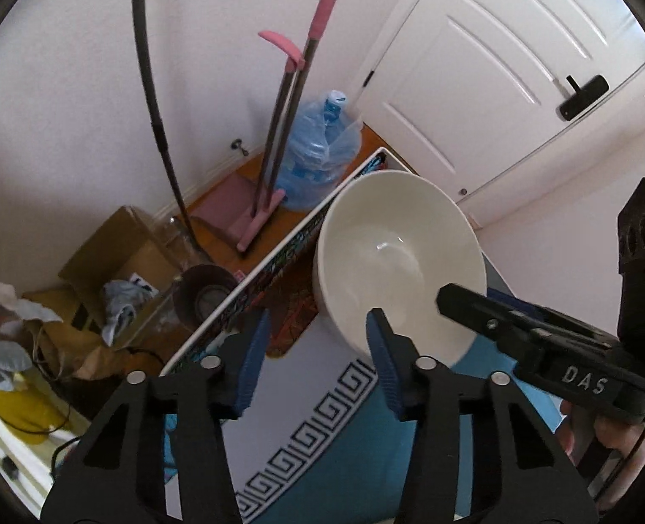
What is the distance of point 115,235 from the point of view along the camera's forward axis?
1.925 feet

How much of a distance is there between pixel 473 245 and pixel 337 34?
3.029 ft

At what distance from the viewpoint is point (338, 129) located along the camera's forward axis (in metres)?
0.674

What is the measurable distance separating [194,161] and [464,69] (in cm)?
106.8

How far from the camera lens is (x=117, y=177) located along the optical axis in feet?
1.541

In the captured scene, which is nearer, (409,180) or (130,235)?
(409,180)

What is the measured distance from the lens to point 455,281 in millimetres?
151

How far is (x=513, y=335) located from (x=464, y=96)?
112.3cm

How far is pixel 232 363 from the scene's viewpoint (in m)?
0.075

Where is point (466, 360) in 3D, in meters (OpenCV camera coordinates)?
(0.119, 0.083, 0.179)

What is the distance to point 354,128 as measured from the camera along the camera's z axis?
70.4 cm

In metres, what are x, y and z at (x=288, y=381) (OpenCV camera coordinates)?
(-0.020, 0.070, 0.140)

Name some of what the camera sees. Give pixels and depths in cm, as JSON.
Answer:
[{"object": "blue cloth", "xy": [353, 467], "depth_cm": 13.4}, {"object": "cardboard box", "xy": [116, 251], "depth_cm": 63.2}, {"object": "pink mop", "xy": [285, 129], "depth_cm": 43.6}, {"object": "white door", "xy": [488, 87], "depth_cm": 68.5}, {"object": "white bowl", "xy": [399, 264], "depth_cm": 16.5}]

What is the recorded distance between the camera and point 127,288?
66.7 centimetres

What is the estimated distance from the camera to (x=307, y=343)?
0.487 feet

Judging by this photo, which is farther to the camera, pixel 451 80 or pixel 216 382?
pixel 451 80

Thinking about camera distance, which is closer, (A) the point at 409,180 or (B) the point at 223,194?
(A) the point at 409,180

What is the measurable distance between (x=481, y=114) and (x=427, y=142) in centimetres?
33.0
